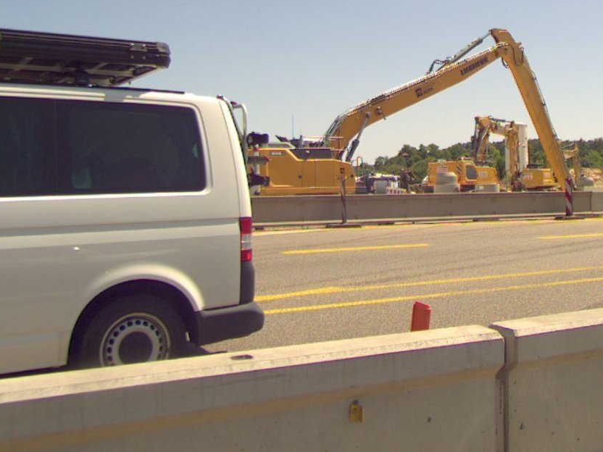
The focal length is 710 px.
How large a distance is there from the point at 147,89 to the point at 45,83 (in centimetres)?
61

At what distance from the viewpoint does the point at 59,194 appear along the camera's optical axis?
430 centimetres

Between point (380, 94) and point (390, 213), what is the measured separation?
8866 millimetres

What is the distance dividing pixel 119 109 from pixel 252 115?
0.98 m

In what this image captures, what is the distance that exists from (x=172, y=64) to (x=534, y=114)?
28.3m

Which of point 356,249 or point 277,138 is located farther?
point 356,249

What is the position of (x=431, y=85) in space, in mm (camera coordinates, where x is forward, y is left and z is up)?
(27820, -5192, 5383)

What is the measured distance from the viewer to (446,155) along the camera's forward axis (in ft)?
149

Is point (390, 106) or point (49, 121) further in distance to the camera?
point (390, 106)

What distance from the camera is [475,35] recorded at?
28.8 m

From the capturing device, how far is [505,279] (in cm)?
905

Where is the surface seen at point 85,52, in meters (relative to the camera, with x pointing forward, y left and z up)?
(4.47, 1.34, 1.04)

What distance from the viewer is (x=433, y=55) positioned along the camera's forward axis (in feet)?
91.5

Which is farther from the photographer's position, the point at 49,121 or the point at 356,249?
the point at 356,249

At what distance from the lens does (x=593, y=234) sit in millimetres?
14685

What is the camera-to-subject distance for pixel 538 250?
12.1 metres

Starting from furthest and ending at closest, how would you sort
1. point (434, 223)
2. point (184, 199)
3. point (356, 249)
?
point (434, 223) → point (356, 249) → point (184, 199)

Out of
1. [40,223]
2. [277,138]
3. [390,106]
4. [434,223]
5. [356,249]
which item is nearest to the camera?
[40,223]

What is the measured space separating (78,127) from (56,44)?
0.50 m

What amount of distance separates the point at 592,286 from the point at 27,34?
6959 mm

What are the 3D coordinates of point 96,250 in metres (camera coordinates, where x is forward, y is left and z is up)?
(4.38, 1.21, -0.13)

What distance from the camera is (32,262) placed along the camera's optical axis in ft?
13.9

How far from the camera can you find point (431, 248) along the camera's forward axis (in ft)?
40.6
